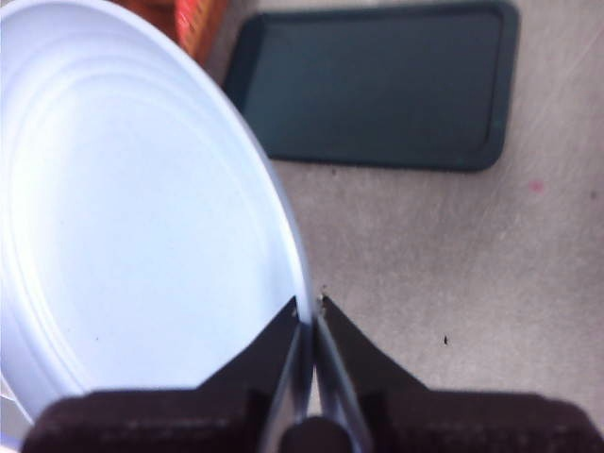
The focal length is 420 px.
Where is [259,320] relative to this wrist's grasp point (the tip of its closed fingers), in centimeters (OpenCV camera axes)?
(-1.8, 0.9, 2.0)

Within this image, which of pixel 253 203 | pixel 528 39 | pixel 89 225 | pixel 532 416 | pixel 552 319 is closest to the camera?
pixel 532 416

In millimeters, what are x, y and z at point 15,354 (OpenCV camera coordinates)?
(-138, 61, 199)

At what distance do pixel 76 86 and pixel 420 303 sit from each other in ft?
0.85

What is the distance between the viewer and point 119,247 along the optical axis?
18.0 centimetres

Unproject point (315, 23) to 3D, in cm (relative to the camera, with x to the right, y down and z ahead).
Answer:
(0.6, -20.4, 43.0)

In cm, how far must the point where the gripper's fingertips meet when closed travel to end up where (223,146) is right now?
5.9

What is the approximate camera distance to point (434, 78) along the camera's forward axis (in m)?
0.37

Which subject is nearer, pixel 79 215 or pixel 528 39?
pixel 79 215

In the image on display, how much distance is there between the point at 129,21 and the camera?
0.13m

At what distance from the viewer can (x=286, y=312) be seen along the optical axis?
115 mm

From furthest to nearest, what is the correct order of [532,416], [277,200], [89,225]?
[89,225], [277,200], [532,416]

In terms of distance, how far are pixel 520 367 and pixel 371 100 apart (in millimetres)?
245

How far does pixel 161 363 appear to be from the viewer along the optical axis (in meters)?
0.18

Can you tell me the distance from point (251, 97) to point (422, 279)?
24.3 centimetres

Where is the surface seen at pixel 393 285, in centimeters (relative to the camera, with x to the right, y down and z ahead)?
(6.5, 4.7, 33.3)

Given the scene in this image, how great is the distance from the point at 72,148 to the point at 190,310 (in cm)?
8.2

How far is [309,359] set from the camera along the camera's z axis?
0.12m

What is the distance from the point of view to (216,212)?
152 mm

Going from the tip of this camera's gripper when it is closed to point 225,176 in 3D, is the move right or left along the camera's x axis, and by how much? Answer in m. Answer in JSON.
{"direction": "left", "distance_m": 0.029}

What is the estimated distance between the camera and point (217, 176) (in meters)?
0.15

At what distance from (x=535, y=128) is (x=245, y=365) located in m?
0.33

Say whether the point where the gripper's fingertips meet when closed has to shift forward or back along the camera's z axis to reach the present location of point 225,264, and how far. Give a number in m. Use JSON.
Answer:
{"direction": "forward", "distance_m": 0.023}

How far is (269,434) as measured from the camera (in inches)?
3.00

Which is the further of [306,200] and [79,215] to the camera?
[306,200]

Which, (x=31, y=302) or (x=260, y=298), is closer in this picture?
(x=260, y=298)

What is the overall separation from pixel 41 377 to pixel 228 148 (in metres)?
0.15
